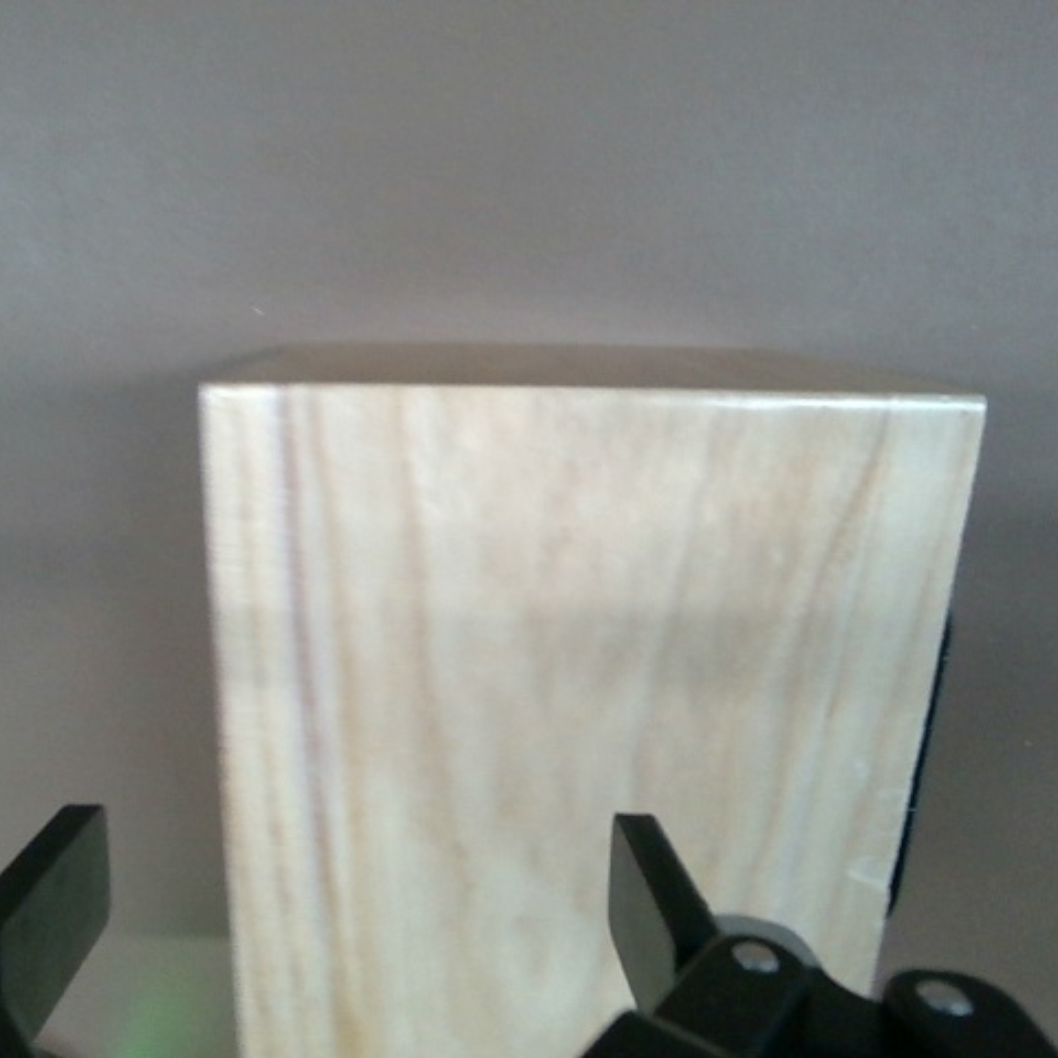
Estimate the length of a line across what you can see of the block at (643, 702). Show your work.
True span ≈ 25.7 cm
Edge pixels: (221, 702), (926, 702)
Span in pixels = 926 - 221 = 705 px
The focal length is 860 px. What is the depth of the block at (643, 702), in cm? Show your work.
Distance = focal length * true span / span in pixels = 860 * 25.7 / 705 = 31.4 cm
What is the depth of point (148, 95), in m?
0.450
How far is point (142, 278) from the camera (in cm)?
47.7
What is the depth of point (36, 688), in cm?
54.9
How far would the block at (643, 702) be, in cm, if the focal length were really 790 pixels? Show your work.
Distance = focal length * true span / span in pixels = 790 * 25.7 / 705 = 28.8 cm
